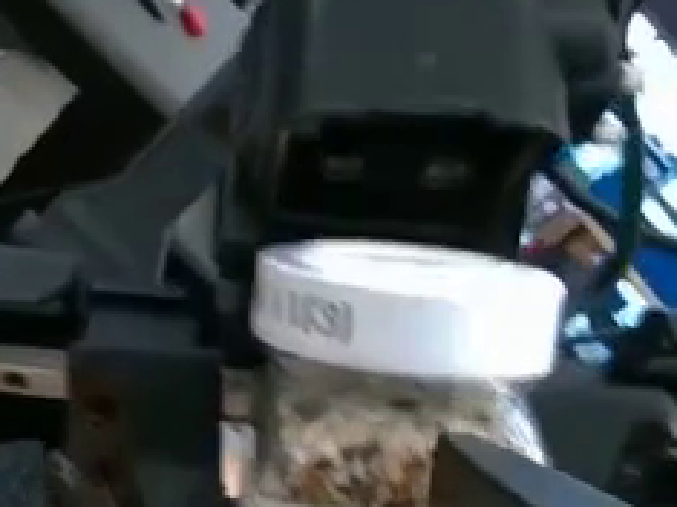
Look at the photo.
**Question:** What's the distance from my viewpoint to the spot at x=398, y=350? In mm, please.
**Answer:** Maybe 125mm.

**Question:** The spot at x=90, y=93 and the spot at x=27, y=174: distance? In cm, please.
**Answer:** Roughly 10.0cm.

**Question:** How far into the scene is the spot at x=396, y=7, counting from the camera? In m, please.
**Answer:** 0.162m from the camera.

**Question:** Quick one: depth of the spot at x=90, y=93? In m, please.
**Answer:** 0.787m, roughly.

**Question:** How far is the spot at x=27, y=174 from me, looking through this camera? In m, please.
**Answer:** About 0.818m from the camera.

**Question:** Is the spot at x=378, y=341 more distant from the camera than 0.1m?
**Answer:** yep

